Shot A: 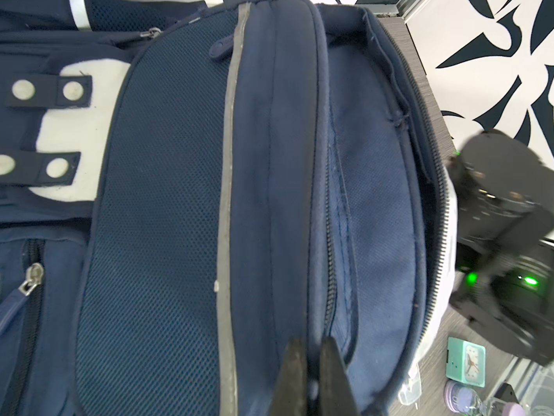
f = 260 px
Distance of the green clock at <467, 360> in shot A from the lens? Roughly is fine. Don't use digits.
three hundred ninety-eight millimetres

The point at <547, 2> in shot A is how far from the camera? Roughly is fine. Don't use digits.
three hundred eighty-three millimetres

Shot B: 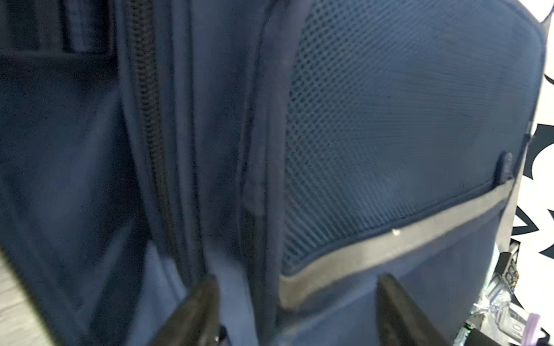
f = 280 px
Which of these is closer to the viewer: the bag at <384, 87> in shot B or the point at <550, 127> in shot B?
the bag at <384, 87> in shot B

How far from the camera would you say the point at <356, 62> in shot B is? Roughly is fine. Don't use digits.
eighty-one millimetres

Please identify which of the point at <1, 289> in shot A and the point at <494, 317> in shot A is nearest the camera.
the point at <494, 317> in shot A

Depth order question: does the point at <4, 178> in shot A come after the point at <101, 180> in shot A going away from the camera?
yes

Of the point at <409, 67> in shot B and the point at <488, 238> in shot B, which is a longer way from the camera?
the point at <488, 238> in shot B

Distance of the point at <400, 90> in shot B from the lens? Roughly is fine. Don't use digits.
ninety-six millimetres

